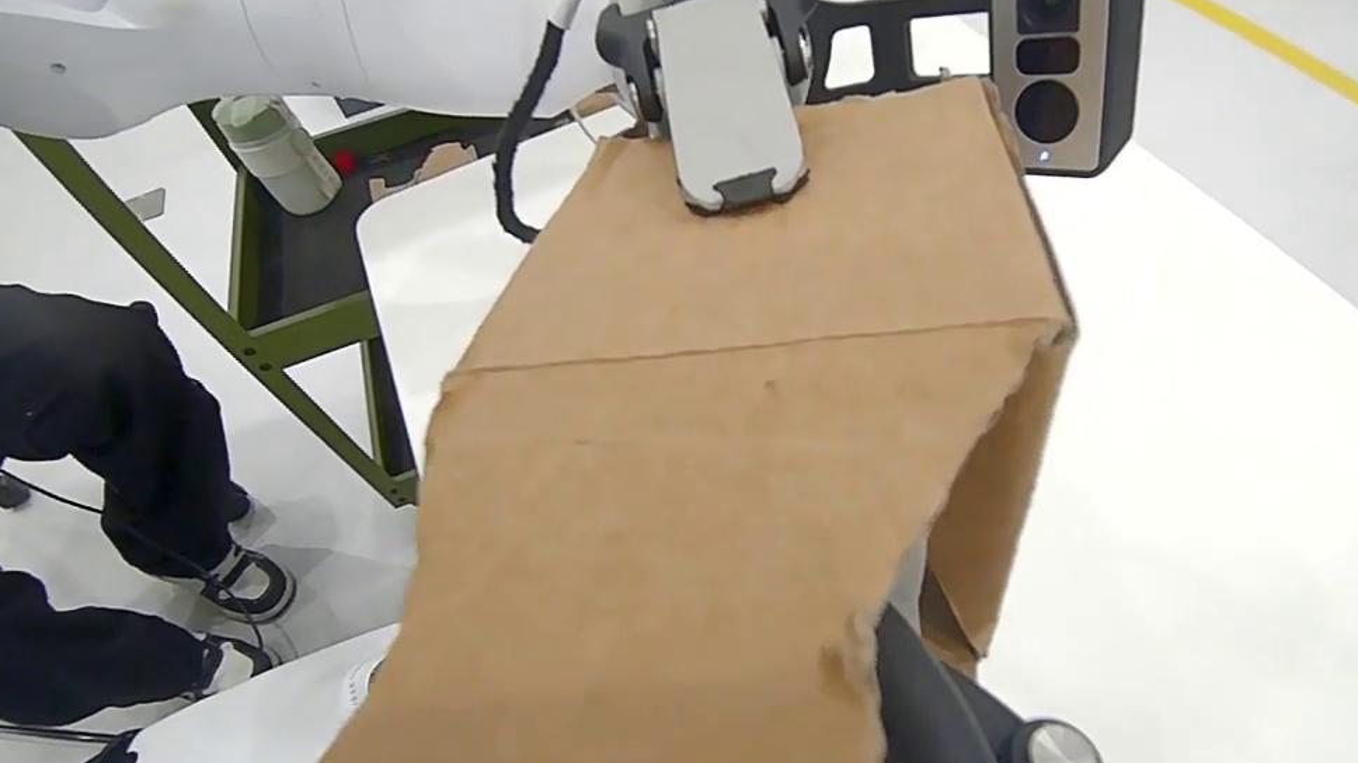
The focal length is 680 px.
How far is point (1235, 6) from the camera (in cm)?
194.9
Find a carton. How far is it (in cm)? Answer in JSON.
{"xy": [728, 427], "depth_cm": 7.2}
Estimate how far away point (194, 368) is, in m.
1.30
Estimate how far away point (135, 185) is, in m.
1.64
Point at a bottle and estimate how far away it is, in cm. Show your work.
Pixel: (284, 152)
Opposite edges: (248, 172), (304, 130)
Apparent span = √((304 - 248)² + (172 - 130)²) = 70 px
Actual span ≈ 7.6 cm
Distance from the camera = focal length · actual span / apparent span = 680 · 7.6 / 70 = 73.8 cm
